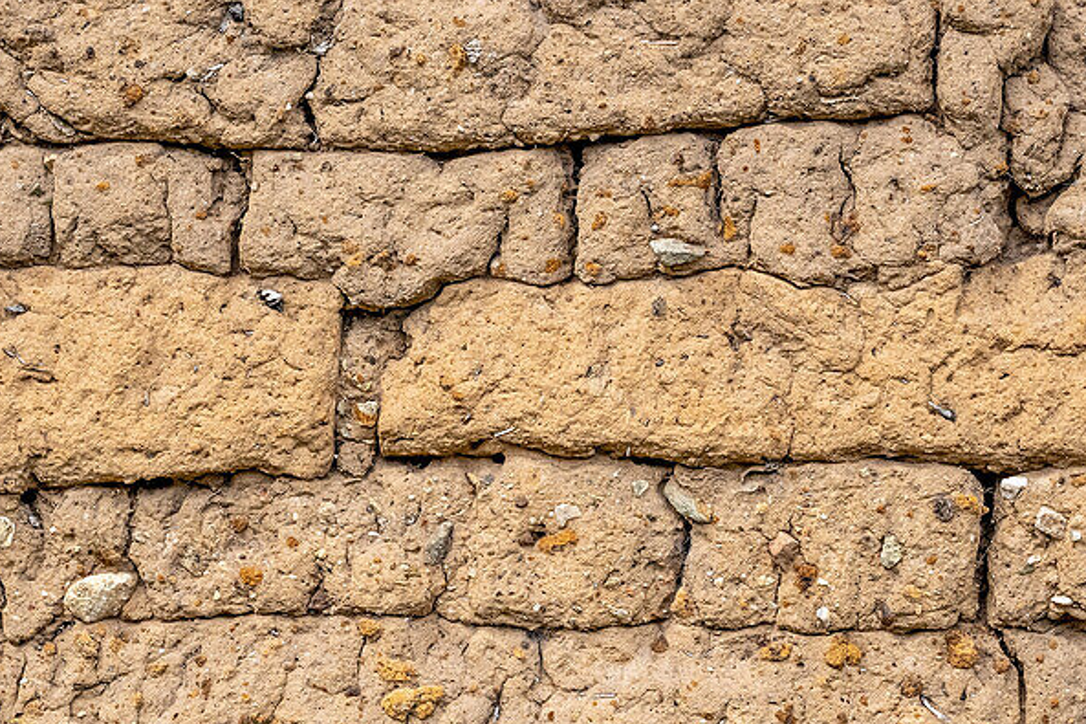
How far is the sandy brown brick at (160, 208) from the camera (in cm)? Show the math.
Edges: (53, 195), (245, 205)
Physical span ~ 29.2 cm
Span in pixels = sqrt((245 - 53)**2 + (205 - 195)**2) = 192 px
Focal length ~ 1380 px
Depth = focal length * physical span / span in pixels = 1380 * 29.2 / 192 = 209.9 cm
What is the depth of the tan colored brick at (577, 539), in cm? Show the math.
Edges: (452, 542), (684, 542)
Physical span ~ 34.8 cm
Span in pixels = 684 - 452 = 232 px
Depth = focal length * physical span / span in pixels = 1380 * 34.8 / 232 = 207.0 cm
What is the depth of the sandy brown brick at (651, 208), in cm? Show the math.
Edges: (577, 241), (746, 242)
Physical span ~ 25.1 cm
Span in pixels = sqrt((746 - 577)**2 + (242 - 241)**2) = 169 px
Depth = focal length * physical span / span in pixels = 1380 * 25.1 / 169 = 205.0 cm
